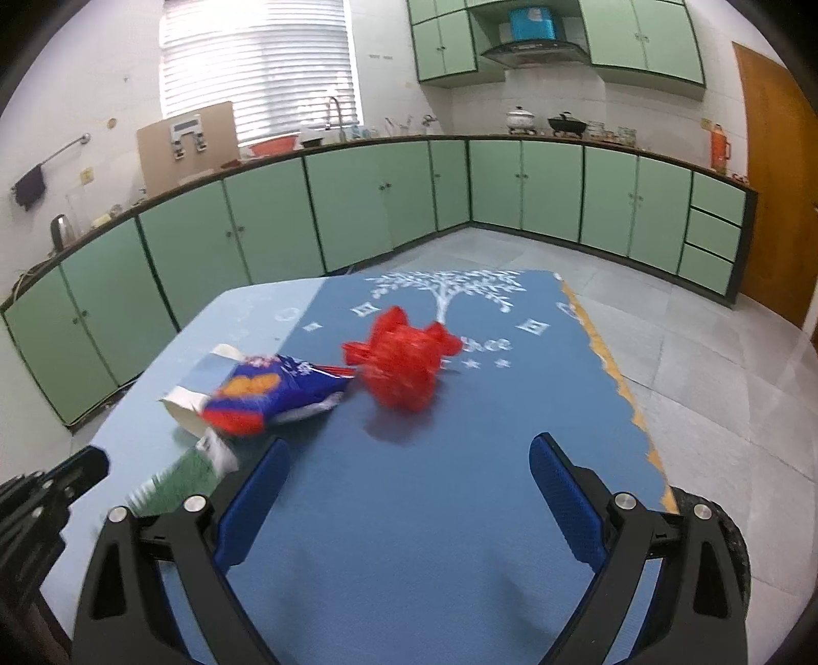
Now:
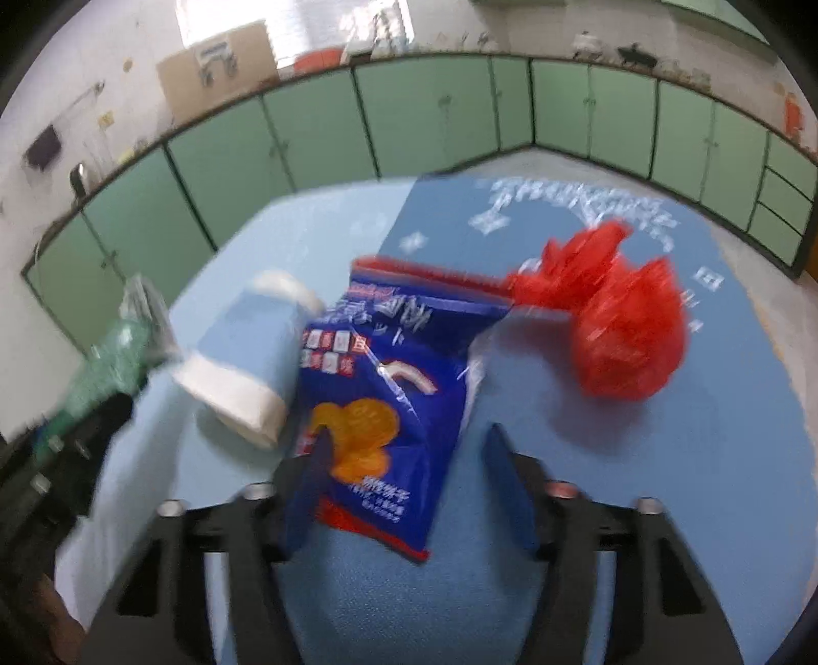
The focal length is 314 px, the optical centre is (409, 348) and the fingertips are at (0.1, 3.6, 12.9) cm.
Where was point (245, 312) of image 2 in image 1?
[208, 365]
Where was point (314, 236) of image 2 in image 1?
[251, 321]
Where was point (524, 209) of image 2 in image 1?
[397, 295]
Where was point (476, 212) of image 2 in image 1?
[359, 302]
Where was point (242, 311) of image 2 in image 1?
[206, 364]
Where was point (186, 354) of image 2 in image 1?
[169, 390]
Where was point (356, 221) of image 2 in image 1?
[281, 310]
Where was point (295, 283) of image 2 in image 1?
[237, 352]
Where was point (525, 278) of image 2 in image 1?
[353, 347]
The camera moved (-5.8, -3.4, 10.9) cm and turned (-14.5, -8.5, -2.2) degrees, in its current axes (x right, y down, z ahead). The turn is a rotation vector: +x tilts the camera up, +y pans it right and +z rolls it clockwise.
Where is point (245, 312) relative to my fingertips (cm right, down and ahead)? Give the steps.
Same point in image 1: (208, 365)
Lens distortion: too large to triangulate
Depth ~ 13.4 cm
Right of the camera ~ -7.8 cm
Down from the camera ~ -1.7 cm
Offset = (right, down, depth) - fingertips = (-7.8, -1.7, 13.4) - (0.1, 3.6, 12.9) = (-7.9, -5.3, 0.5) cm
Between the fingers? no
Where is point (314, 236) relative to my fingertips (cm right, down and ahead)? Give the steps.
Same point in image 1: (251, 321)
Lens distortion: too large to triangulate
Depth ~ 26.9 cm
Right of the camera ~ -8.9 cm
Down from the camera ~ -10.4 cm
Offset = (right, down, depth) - fingertips = (-8.9, -10.4, 26.9) - (0.1, 3.6, 12.9) = (-9.0, -14.0, 14.0) cm
Between the fingers? no
